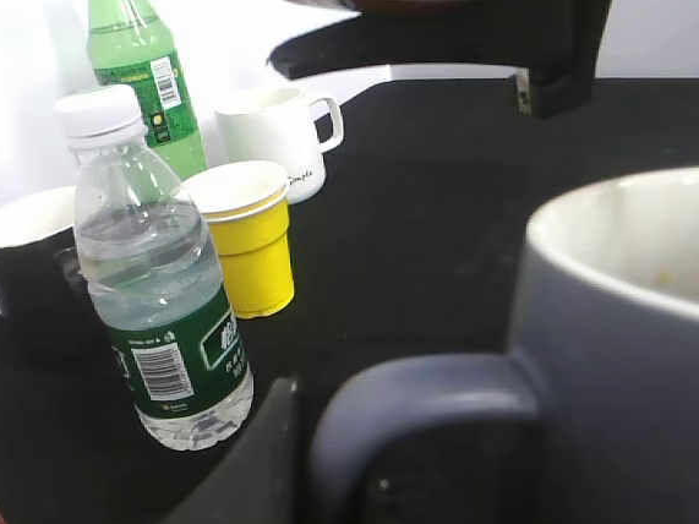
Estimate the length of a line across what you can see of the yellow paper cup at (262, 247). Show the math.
Real size ≈ 10.2 cm
Edges: (230, 165), (285, 306)
Size in pixels = √((285 - 230)² + (306 - 165)²) = 151 px
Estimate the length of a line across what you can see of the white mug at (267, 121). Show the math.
Real size ≈ 10.9 cm
Edges: (230, 96), (322, 157)
Size in pixels = √((322 - 230)² + (157 - 96)²) = 110 px
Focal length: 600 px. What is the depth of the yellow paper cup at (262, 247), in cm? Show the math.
Depth = focal length × real size / size in pixels = 600 × 10.2 / 151 = 40.5 cm
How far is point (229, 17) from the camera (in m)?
0.589
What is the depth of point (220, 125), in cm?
53.9
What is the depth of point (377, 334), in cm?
35.1
